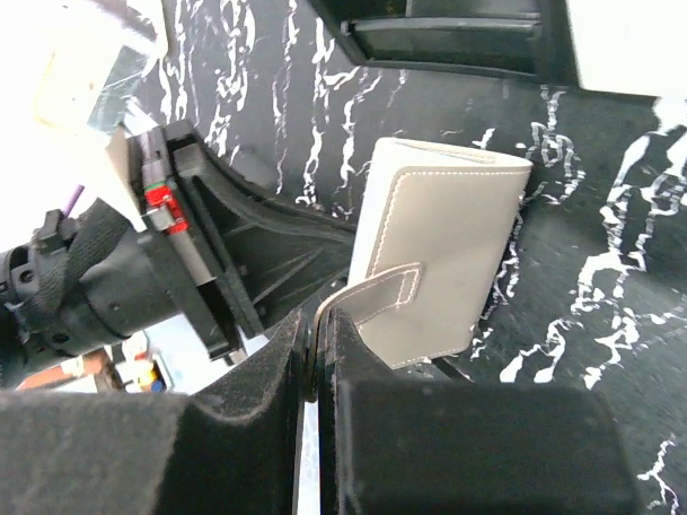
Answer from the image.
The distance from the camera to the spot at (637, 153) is 0.179 m.
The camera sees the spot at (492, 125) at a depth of 0.222 m.
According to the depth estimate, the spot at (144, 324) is 0.207 m from the camera.
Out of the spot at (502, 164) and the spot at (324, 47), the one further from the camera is the spot at (324, 47).
